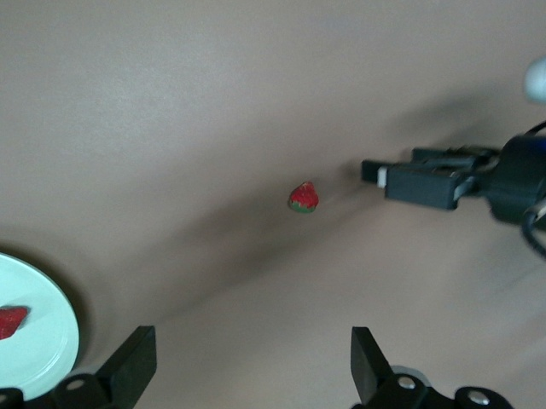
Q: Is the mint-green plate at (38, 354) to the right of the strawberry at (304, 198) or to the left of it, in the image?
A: left
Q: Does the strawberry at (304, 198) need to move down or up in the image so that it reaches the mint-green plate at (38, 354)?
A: down
